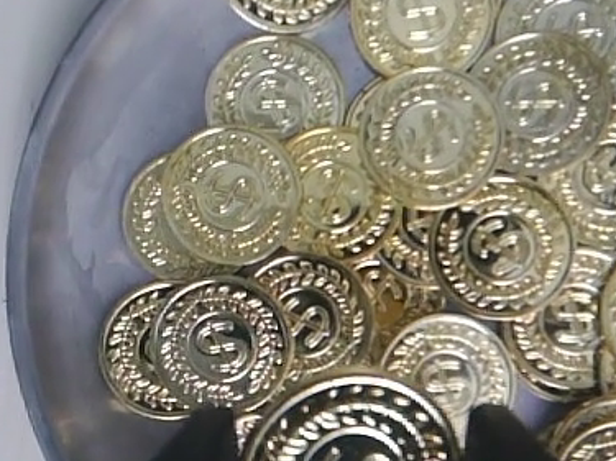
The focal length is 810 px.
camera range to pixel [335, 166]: 0.191 meters.
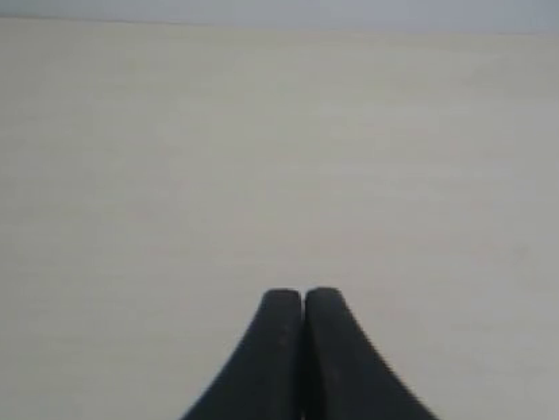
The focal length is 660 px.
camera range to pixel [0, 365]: 0.317 meters.
